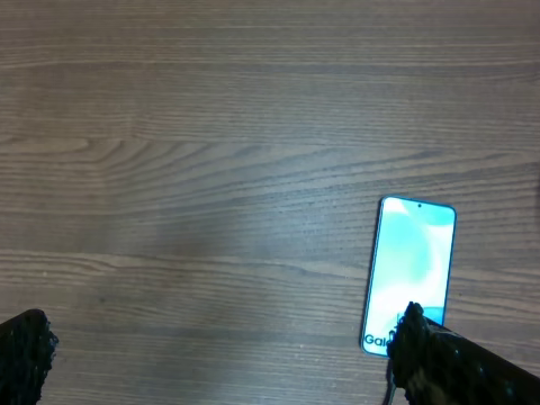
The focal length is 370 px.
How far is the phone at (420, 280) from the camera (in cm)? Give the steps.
Real size ≈ 7.5 cm
Endpoints: (371, 273), (447, 284)
Apparent size = √((447 - 371)² + (284 - 273)²) = 77 px
Depth = focal length · real size / apparent size = 370 · 7.5 / 77 = 36.0 cm
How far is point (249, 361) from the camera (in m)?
0.36
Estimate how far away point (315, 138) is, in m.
0.39
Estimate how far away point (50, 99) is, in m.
0.40
